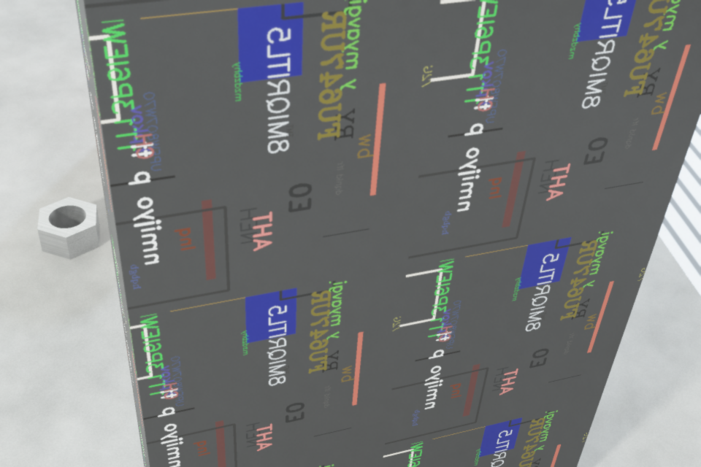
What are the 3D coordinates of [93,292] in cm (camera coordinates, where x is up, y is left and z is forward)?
(-3.3, 14.2, 51.6)

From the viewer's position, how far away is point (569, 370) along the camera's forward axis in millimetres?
371

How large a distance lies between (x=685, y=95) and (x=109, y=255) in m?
0.353

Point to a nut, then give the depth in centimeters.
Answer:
(66,219), 55.2 centimeters

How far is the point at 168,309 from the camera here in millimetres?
281

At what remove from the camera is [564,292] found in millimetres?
338

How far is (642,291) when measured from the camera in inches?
21.31

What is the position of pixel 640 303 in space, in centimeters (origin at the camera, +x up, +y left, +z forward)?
(-4.0, -16.5, 53.3)

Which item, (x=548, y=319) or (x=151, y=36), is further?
(x=548, y=319)

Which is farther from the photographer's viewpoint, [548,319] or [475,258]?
[548,319]

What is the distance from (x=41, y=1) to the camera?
77.1 centimetres

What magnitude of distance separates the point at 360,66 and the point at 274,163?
1.43 inches

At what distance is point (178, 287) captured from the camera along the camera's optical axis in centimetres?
27.7

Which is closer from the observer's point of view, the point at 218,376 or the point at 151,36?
the point at 151,36

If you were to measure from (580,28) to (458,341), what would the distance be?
0.407ft

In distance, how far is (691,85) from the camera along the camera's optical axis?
291 mm

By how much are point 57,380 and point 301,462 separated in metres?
0.173

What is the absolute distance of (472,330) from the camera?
0.335 m
